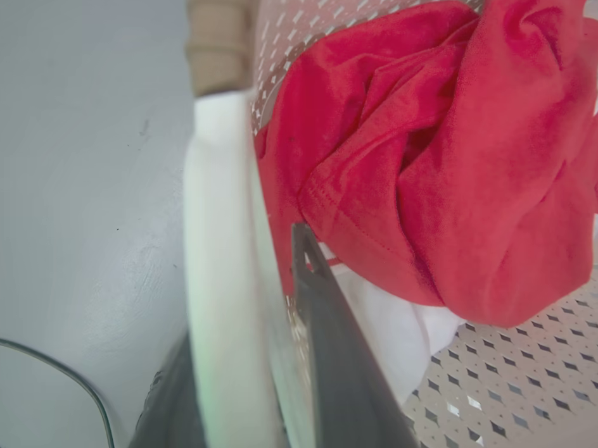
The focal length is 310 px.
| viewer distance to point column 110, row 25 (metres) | 0.361 |
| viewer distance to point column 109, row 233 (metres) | 0.388 |
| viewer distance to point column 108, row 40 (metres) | 0.363 |
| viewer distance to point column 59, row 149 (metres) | 0.365 |
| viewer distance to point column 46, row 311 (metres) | 0.384 |
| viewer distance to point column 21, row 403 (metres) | 0.390 |
